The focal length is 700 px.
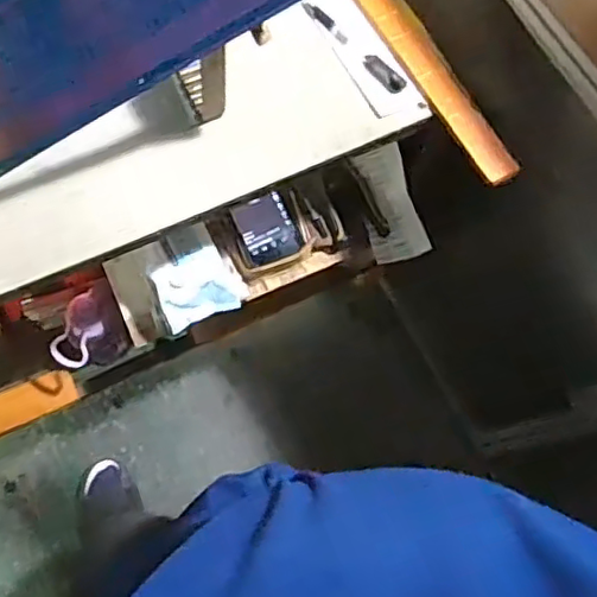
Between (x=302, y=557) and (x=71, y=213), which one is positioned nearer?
(x=302, y=557)

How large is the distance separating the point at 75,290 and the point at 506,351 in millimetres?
727

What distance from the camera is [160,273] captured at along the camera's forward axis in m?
0.802

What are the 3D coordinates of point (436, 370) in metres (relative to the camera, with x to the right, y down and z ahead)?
(0.251, 0.132, 1.430)

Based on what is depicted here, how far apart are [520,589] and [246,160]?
1.641 feet

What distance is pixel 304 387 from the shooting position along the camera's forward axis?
1478mm

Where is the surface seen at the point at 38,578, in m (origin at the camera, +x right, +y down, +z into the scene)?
(-0.509, 0.536, 1.335)

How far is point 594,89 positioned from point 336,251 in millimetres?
378

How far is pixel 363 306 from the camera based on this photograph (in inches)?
57.14

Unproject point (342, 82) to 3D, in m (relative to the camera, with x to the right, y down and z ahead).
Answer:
(0.041, -0.226, 0.721)

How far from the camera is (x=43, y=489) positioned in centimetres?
134.1

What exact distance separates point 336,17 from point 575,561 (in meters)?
0.593

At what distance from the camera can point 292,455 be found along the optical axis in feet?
4.855

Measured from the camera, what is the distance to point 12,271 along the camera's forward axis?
0.654m

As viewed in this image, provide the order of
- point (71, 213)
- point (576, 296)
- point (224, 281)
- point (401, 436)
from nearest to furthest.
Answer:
1. point (71, 213)
2. point (224, 281)
3. point (576, 296)
4. point (401, 436)

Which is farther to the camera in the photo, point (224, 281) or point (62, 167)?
point (224, 281)

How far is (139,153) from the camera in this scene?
0.685 meters

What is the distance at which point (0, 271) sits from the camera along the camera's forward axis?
647mm

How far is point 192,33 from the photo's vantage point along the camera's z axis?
0.249m

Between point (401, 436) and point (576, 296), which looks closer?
point (576, 296)

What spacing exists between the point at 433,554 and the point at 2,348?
3.116 ft

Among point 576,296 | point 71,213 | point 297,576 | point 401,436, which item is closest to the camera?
point 297,576

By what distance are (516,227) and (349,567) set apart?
0.892 m
